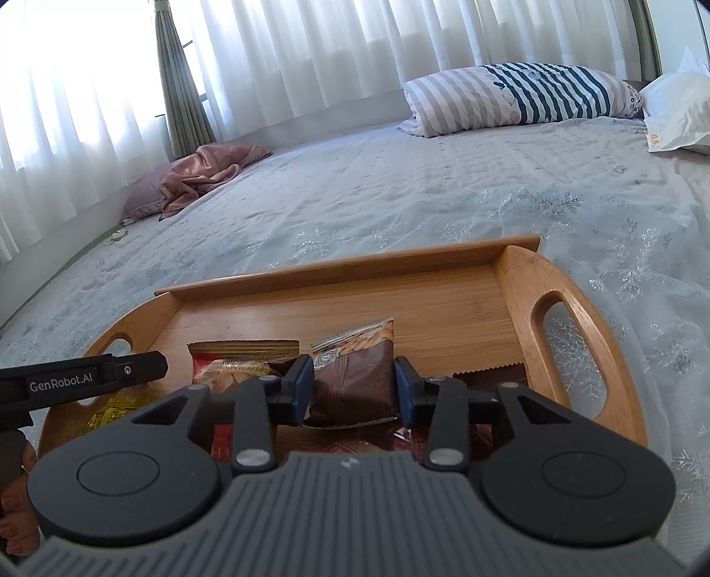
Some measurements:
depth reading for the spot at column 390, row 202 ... 43.4 centimeters
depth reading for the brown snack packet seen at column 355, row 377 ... 12.8 centimeters
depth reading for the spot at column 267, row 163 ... 122.0 centimeters
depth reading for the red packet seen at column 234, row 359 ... 15.4 centimeters
